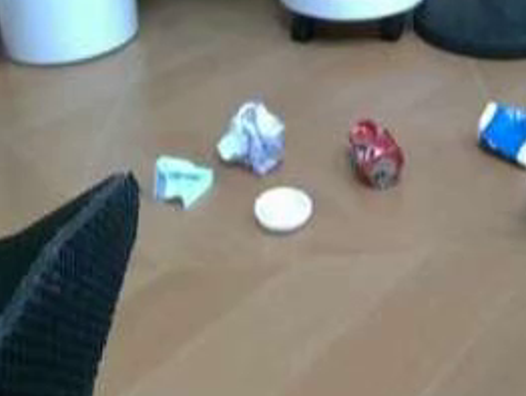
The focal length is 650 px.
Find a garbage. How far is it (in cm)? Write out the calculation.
Pixel: (370, 153)
Opposite edges: (364, 118), (387, 187)
Size in the image = √((387 − 364)² + (187 − 118)²) = 73 px
True size ≈ 12.6 cm
Depth = focal length × true size / size in the image = 650 × 12.6 / 73 = 112.2 cm
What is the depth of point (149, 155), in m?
1.231
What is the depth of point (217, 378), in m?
0.805
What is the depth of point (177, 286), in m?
0.940
